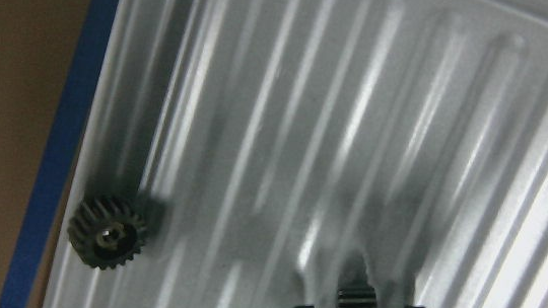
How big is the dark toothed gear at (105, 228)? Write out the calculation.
Actual span ≈ 2.2 cm
Endpoints: (86, 200), (126, 260)
Span in the image = sqrt((126 - 86)^2 + (260 - 200)^2) = 72 px
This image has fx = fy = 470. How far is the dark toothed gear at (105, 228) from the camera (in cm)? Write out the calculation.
Distance from the camera = focal length * actual span / span in the image = 470 * 2.2 / 72 = 14.4 cm
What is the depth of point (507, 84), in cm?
14.2
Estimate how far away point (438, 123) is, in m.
0.14
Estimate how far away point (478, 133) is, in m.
0.14
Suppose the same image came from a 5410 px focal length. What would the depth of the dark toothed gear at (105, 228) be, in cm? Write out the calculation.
Distance from the camera = focal length * actual span / span in the image = 5410 * 2.2 / 72 = 165.3 cm
